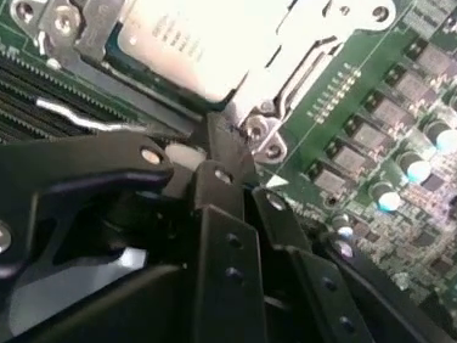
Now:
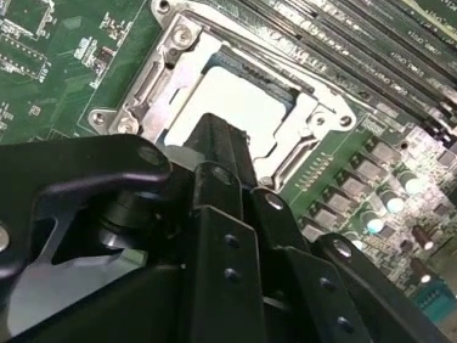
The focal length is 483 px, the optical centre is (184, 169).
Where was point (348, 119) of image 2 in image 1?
[383, 12]
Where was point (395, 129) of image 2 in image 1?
[451, 28]
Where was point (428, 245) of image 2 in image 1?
out of view
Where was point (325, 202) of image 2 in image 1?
[348, 138]
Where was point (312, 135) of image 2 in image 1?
[332, 36]
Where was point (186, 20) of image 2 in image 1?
out of view
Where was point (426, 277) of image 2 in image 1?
out of view
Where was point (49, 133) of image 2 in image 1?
out of view
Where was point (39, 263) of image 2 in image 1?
on the gripper
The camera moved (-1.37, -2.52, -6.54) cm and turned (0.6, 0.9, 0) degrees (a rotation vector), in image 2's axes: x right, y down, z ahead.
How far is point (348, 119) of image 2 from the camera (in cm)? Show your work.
Same point in image 1: (383, 12)
Lens distortion: small
Corrected for the turn = (383, 12) rotated by (-0.6, -0.9, 0) degrees = (374, 19)
Shift in y = 19 - 119 = -100 px
Pixels from centre = 19 - 169 = -150 px
Depth = (focal length × move down - pixels from centre × move ahead) / shift = (483 × (-2.52) - (-150) × (-6.54)) / (-100) = (-1217.16 - 981) / (-100) = -2198.16 / (-100) = 22.0 cm
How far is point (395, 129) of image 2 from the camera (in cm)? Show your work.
Same point in image 1: (451, 28)
Lens distortion: small
Corrected for the turn = (451, 28) rotated by (-0.6, -0.9, 0) degrees = (440, 35)
Shift in y = 35 - 129 = -94 px
Pixels from centre = 35 - 169 = -134 px
Depth = (focal length × move down - pixels from centre × move ahead) / shift = (483 × (-2.52) - (-134) × (-6.54)) / (-94) = (-1217.16 - 876.36) / (-94) = -2093.52 / (-94) = 22.3 cm
